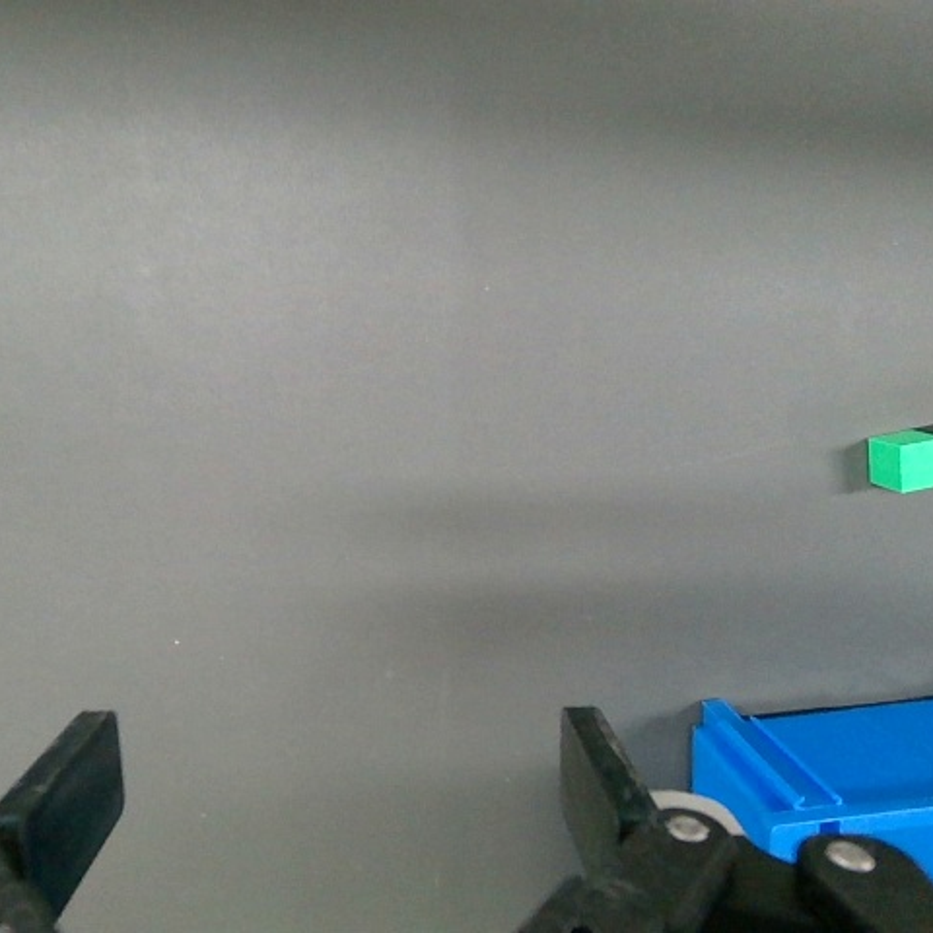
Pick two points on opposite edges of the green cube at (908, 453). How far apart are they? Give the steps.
Physical size ~ 4.5 cm
Edges: (907, 430), (910, 490)
Apparent size = sqrt((910 - 907)**2 + (490 - 430)**2) = 60 px
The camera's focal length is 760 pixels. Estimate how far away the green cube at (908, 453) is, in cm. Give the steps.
Distance from the camera = focal length * physical size / apparent size = 760 * 4.5 / 60 = 57.0 cm
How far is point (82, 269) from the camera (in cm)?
50.7
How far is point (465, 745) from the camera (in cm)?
58.5
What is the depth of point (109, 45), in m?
0.483
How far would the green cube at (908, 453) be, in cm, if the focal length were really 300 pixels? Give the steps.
Distance from the camera = focal length * physical size / apparent size = 300 * 4.5 / 60 = 22.5 cm
